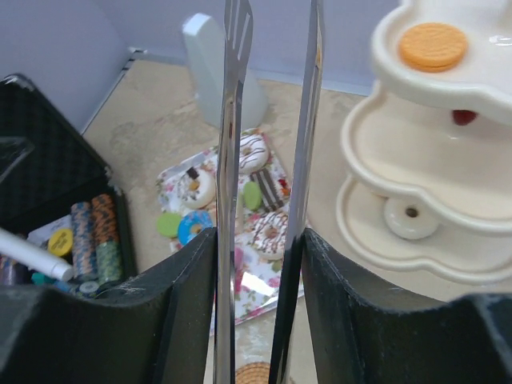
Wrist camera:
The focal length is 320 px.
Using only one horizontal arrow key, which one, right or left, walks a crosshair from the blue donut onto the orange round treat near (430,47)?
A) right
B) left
A

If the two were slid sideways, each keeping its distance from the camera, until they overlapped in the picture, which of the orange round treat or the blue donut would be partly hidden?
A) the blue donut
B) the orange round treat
A

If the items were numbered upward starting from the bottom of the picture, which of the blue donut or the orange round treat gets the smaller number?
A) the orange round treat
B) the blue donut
B

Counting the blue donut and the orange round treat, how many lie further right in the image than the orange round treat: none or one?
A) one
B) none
B

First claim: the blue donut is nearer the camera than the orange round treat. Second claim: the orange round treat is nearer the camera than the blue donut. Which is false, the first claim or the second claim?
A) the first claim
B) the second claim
A

